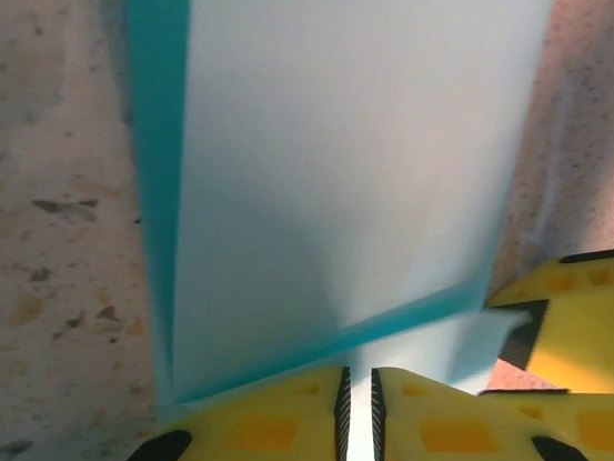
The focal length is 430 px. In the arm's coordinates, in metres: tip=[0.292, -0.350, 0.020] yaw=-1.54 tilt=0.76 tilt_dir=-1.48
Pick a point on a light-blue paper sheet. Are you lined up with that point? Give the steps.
Light-blue paper sheet: pixel (329, 122)
Spot straight below the gripper: (332, 363)
Offset right in the picture ≈ 0.001 m
Offset up in the picture ≈ 0.055 m
Picture right, in the arm's axes = (cos(yaw), sin(yaw)) = (cos(-1.54), sin(-1.54)) = (0.031, -1.000)
Picture up, in the arm's axes = (-sin(yaw), cos(yaw)) = (1.000, 0.031)
Move = offset right * picture right + offset up * picture up = 0.001 * (0.031, -1.000) + 0.055 * (1.000, 0.031) = (0.055, 0.001) m
Goal = tip + move = (0.292, -0.350) + (0.055, 0.001) = (0.347, -0.349) m
Length of the move = sqrt(0.055^2 + 0.001^2) = 0.055 m
Lined up (within 0.02 m)? 0.055 >= 0.02, so no
